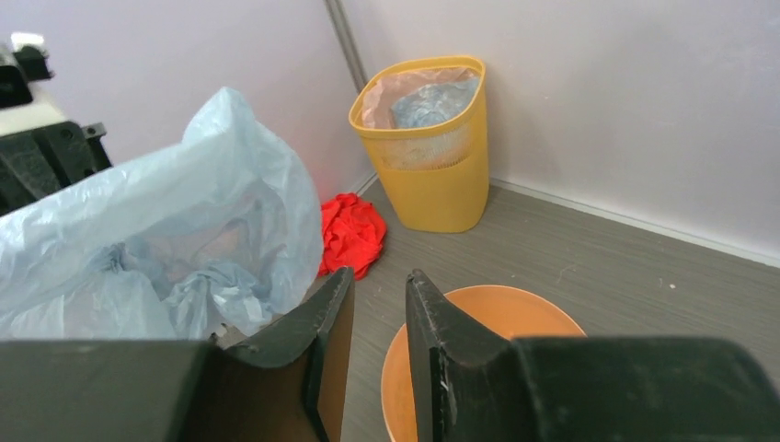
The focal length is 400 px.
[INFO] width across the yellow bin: 9.3 inches
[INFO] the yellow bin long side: 14.5 inches
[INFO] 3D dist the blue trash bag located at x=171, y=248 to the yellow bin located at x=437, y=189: 24.8 inches
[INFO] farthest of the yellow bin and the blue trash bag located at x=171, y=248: The yellow bin
